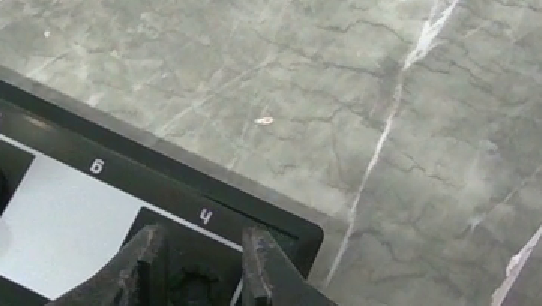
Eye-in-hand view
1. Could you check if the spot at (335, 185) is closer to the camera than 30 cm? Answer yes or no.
Yes
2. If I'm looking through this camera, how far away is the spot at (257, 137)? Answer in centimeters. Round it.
Estimated at 20 cm.
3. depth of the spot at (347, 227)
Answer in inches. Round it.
It's about 7 in away.
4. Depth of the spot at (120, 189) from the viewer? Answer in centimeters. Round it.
The spot at (120, 189) sits about 17 cm away.
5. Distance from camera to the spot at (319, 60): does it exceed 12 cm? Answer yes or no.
Yes
